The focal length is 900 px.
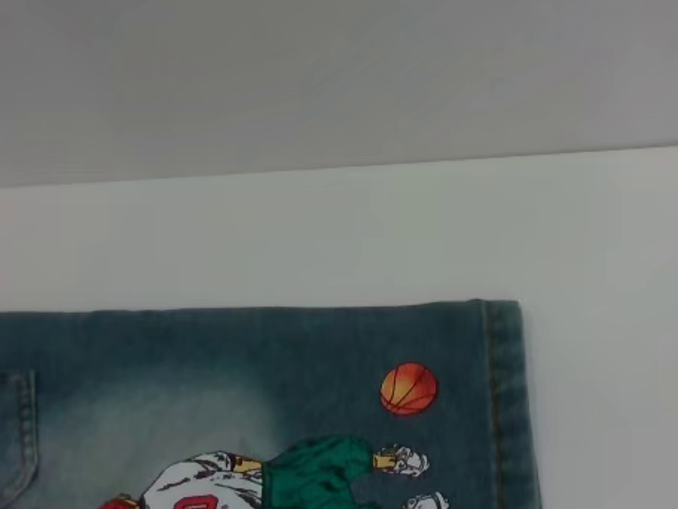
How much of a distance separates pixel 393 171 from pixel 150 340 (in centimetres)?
17.1

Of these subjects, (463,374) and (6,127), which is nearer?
(463,374)

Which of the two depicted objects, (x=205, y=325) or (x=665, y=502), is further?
(x=205, y=325)

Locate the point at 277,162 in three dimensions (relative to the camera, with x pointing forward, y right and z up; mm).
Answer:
(560, -38, 57)

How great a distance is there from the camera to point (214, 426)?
41.5 cm

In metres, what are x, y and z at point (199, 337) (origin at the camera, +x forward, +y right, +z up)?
(0.450, -0.068, -0.040)

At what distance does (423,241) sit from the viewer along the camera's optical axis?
48.3 cm

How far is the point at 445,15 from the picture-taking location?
0.439 meters

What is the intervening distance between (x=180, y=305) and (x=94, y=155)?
0.146 meters

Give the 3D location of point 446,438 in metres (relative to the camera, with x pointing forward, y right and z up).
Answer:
(0.373, 0.044, -0.076)

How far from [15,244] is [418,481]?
332mm

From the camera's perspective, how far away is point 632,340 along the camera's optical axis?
392 millimetres

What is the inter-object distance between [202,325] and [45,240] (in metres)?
0.174

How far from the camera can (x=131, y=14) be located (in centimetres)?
48.4

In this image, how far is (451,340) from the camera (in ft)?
1.326

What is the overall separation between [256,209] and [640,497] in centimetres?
29.3

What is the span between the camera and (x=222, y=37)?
1.592 feet

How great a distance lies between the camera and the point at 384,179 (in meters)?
0.531

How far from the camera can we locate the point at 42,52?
0.520 metres

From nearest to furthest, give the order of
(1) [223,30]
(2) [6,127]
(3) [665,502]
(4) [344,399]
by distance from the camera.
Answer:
(3) [665,502] < (4) [344,399] < (1) [223,30] < (2) [6,127]

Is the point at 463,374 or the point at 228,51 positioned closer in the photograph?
the point at 463,374

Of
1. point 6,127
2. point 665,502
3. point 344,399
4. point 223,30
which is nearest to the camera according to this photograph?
point 665,502

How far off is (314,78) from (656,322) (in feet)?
0.734
